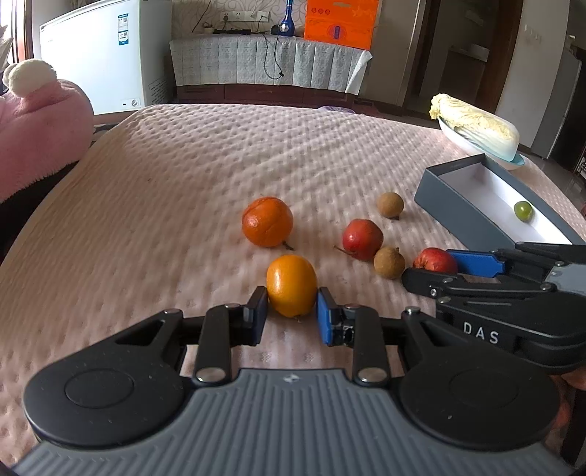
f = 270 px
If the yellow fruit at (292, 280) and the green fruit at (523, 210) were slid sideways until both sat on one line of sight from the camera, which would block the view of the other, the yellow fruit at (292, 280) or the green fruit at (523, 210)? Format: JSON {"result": "the yellow fruit"}
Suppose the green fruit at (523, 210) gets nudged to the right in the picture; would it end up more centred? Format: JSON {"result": "no"}
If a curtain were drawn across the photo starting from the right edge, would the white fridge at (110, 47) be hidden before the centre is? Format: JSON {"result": "no"}
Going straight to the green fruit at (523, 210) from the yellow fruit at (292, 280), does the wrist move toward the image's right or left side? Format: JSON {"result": "right"}
